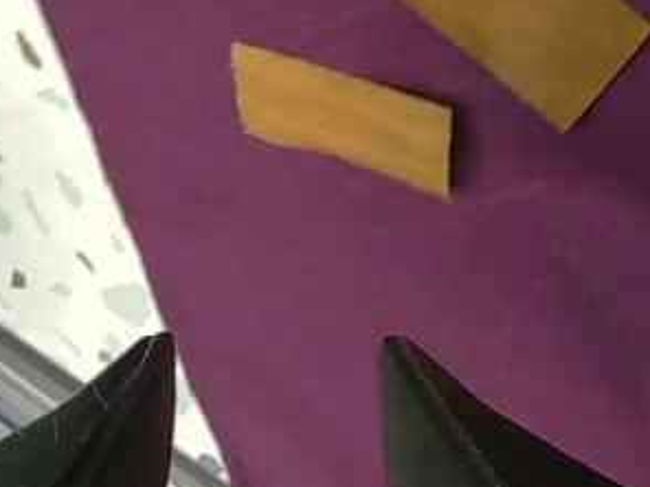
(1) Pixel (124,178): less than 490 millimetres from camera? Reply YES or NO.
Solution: YES
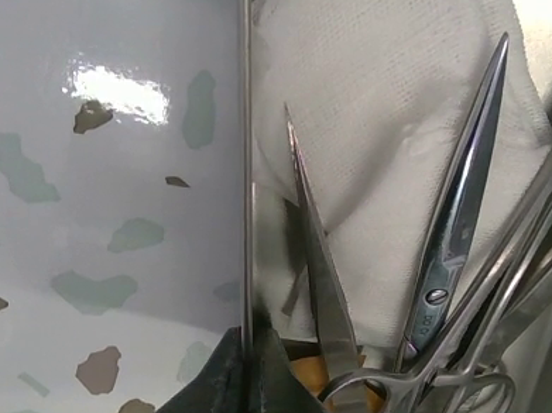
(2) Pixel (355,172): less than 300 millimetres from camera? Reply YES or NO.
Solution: YES
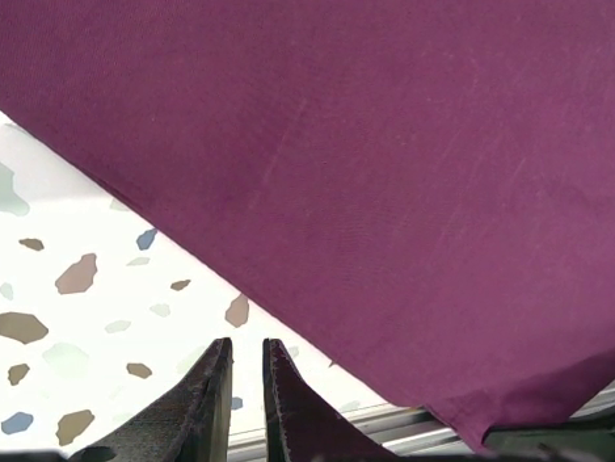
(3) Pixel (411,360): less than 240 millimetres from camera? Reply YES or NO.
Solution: NO
